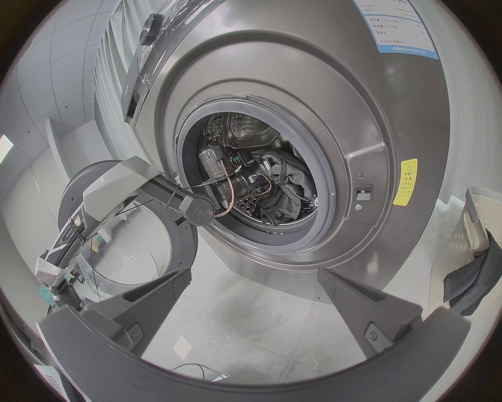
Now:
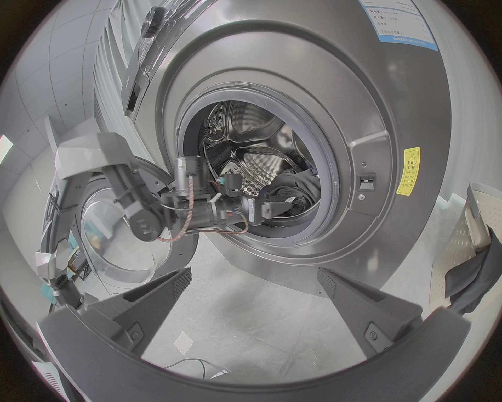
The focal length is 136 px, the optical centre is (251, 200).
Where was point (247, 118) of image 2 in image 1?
[246, 126]
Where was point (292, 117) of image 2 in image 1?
[289, 129]
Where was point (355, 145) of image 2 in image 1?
[352, 157]
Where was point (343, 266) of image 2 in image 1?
[343, 270]
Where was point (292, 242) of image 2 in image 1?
[291, 250]
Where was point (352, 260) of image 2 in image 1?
[349, 267]
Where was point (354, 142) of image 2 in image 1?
[351, 154]
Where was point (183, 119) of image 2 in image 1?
[181, 128]
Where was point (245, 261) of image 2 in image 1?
[244, 267]
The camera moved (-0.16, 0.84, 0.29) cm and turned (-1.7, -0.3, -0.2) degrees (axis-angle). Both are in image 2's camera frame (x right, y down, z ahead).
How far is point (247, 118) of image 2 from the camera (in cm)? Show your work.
Match in image 1: (246, 126)
Lens distortion: too large to triangulate
Depth ≈ 45.5 cm
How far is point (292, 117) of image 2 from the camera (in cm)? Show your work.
Match in image 1: (289, 129)
Lens distortion: too large to triangulate
Depth ≈ 12.4 cm
